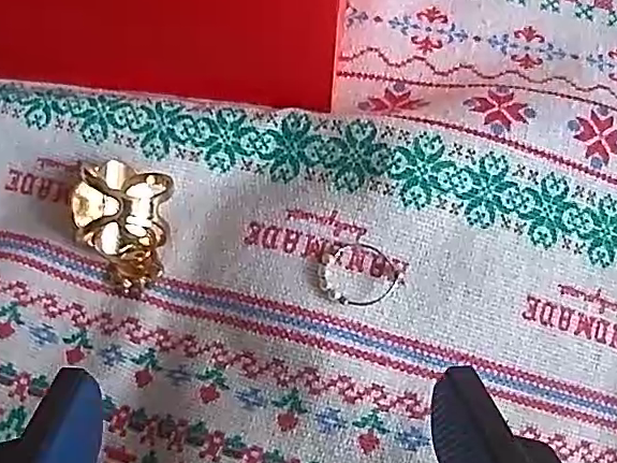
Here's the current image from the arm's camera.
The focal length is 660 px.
how far is the gold charm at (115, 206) from the camera along each axis (x right, y down, z forward)? give three numbers in centimeters. -4.0, -0.1, 16.7
